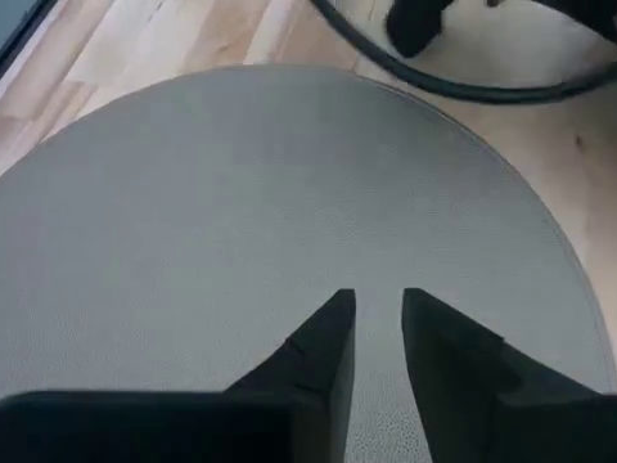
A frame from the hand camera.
[request] the point at (575, 314) further from lens than the point at (271, 154)
Reply YES or NO.
[reply] NO
[request] Depth reading at the point at (586, 291), in centimetres? Digits only.
[reply] 18.8
[request] How much distance separates the camera from the point at (104, 165), in centimetres? Digits only.
[reply] 27.4
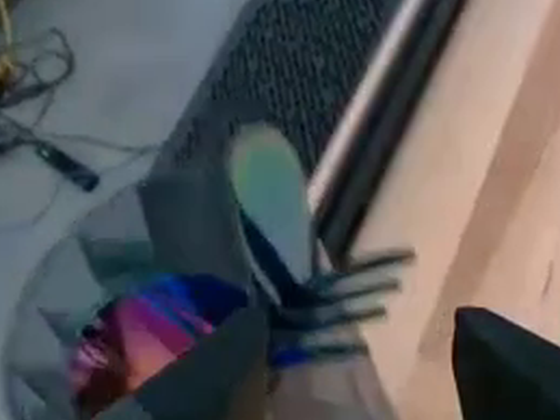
[request] the point at (515, 349) further from lens than the point at (437, 345)
Reply YES or NO.
[reply] NO
[request] Depth reading at the point at (535, 392), in centimetres? Digits only.
[reply] 7.7
[request] How much distance separates the camera from the point at (364, 16), in centimetres? Digits only.
[reply] 81.1
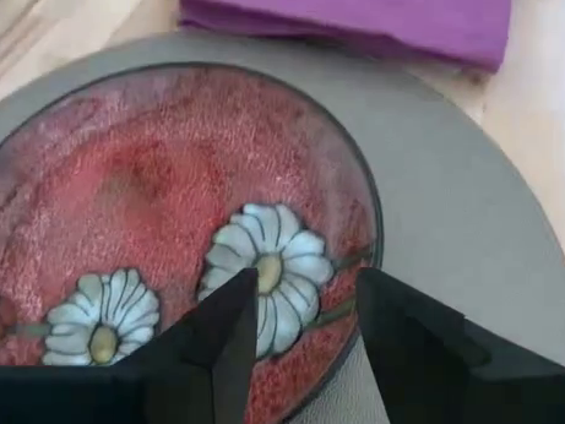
[request] the point at (141, 152) further from lens than the point at (238, 239)
Reply YES or NO.
[reply] YES
[request] Depth reading at the point at (5, 41), in centimetres? Digits only.
[reply] 30.2
[request] How much distance separates the camera from the point at (251, 59), in centimetres? Digits only.
[reply] 27.6
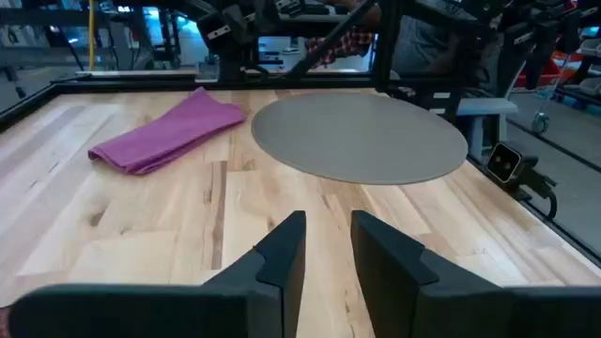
[request] the point at (297, 274) further from lens than the point at (144, 107)
Reply YES or NO.
[reply] NO
[request] Depth reading at the point at (467, 164), in centimetres? Digits only.
[reply] 44.5
[request] How much distance separates the camera from the point at (67, 222), in centimetres? Digits only.
[reply] 31.5
